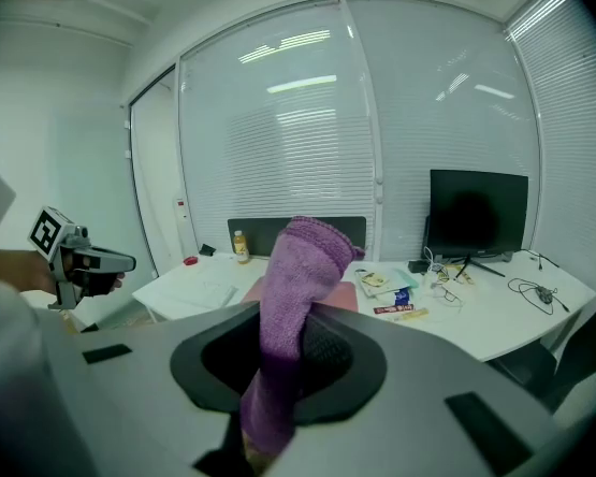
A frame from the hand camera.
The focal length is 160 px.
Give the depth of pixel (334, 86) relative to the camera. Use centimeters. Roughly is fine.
61 centimeters

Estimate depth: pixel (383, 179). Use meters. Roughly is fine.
0.71 meters

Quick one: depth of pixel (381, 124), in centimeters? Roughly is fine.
63 centimeters

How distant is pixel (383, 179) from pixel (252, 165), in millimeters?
694 millimeters

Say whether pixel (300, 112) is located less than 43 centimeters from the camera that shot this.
no

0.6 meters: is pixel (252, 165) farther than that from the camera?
yes

